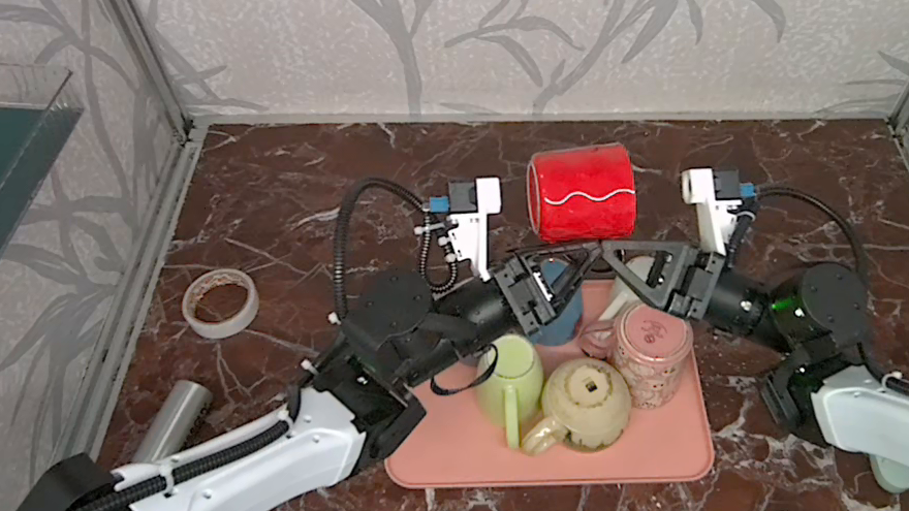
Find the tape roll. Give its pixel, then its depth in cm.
(236, 324), 98.4 cm
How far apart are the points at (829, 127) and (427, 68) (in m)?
0.660
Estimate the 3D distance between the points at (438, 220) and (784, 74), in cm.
78.1
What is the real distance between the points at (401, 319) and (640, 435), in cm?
45.0
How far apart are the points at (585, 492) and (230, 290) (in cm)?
54.0
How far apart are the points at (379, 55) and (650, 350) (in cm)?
62.9
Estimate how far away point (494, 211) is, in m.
0.675
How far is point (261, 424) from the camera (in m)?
0.547
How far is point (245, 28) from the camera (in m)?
1.146
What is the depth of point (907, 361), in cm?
97.1
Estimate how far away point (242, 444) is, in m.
0.519
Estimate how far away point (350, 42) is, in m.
1.170
